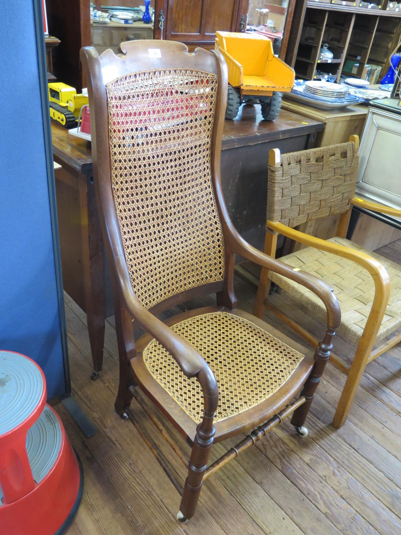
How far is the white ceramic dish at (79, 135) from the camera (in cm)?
139.0
